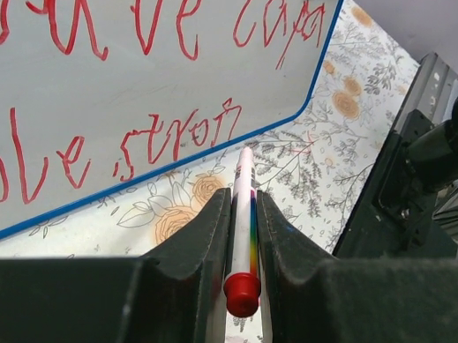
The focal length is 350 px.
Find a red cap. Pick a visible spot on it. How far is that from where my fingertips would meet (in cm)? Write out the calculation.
Where the fingertips would meet: at (244, 199), depth ≈ 14.9 cm
Red cap: at (241, 287), depth ≈ 9.3 cm
Ahead = object depth - fingertip depth = 9.3 - 14.9 = -5.6 cm
Right of the fingertips ≈ 0.0 cm
Down from the fingertips ≈ 1.7 cm
Distance = √(ahead² + right² + down²) = √((-5.6)² + 0.0² + 1.7²) = 5.9 cm
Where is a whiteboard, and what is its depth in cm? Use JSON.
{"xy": [127, 61], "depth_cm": 17.5}
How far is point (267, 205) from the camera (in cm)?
12.1
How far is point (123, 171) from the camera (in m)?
0.225
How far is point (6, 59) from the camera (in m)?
0.135
